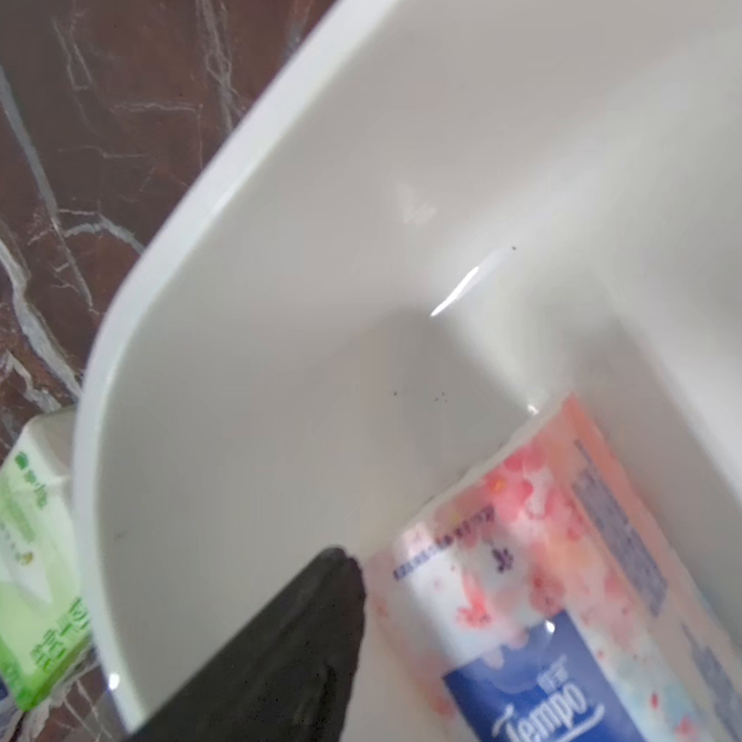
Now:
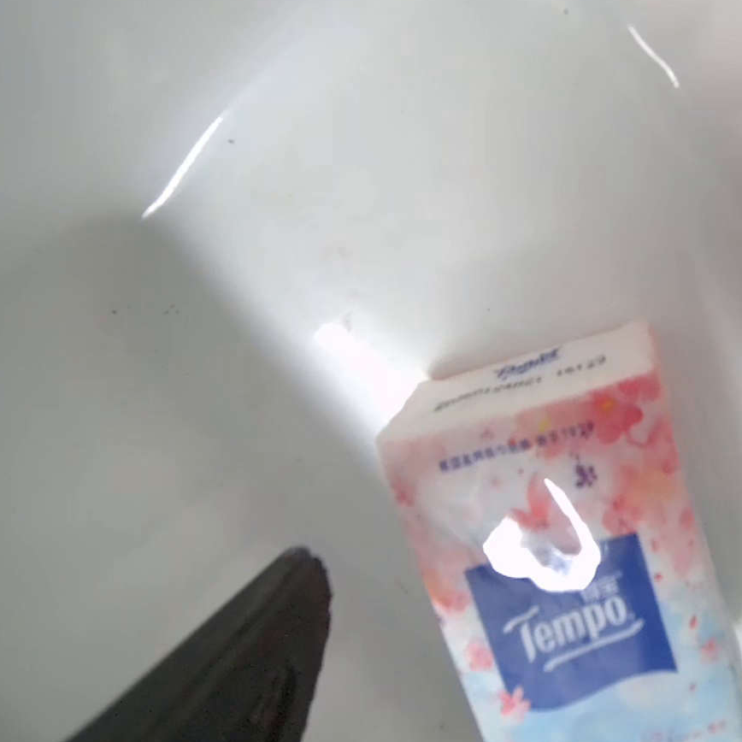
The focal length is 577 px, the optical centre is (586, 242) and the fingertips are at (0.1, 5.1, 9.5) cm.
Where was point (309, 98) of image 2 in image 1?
[593, 213]
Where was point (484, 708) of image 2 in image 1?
out of view
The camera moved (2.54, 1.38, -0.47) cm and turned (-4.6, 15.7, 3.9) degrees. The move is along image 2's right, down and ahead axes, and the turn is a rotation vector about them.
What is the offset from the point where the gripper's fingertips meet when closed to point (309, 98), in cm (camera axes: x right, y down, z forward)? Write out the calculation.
Same point in image 1: (593, 213)
Lens distortion: small
Without the rotation = (593, 213) rotated by (4.6, -15.7, -3.9) degrees = (427, 169)
Disparity in x = 427 - 309 = 118 px
Pixels from centre = 427 - 586 = -159 px
Depth = (focal length * move right - pixels from centre * move ahead) / disparity = (577 * 2.54 - (-159) * (-0.47)) / 118 = (1465.58 - 74.73) / 118 = 1390.85 / 118 = 11.8 cm
Right of the camera: about -5.7 cm
Down from the camera: about -2.8 cm
Offset = (right, down, depth) - fingertips = (-5.7, -2.8, 11.8) - (0.1, 5.1, 9.5) = (-5.8, -7.9, 2.3) cm
Between the fingers? no
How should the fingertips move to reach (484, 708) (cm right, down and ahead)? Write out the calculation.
Same point in image 1: out of view, so can't triangulate
Depth by eye: about 10.5 cm
Right of the camera: about -1.9 cm
Down from the camera: about 7.9 cm
Offset = (right, down, depth) - fingertips = (-1.9, 7.9, 10.5) - (0.1, 5.1, 9.5) = (-2.0, 2.8, 1.0) cm
Between the fingers? no
